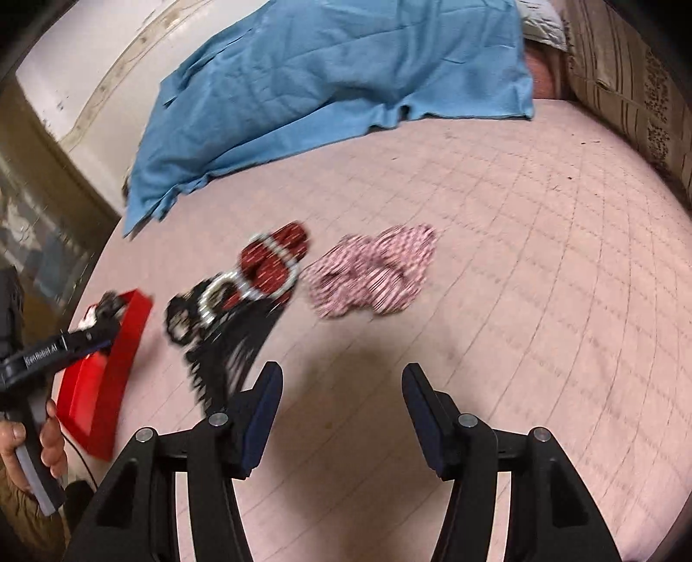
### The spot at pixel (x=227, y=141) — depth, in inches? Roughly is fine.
17 in.

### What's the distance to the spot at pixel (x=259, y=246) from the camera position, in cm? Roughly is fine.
22 cm.

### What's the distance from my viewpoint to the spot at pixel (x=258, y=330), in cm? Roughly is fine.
20 cm.

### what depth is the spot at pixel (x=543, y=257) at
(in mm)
159 mm.

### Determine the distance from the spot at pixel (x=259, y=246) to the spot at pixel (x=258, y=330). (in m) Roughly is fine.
0.07 m.

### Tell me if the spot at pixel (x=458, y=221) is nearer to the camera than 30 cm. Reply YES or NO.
YES.

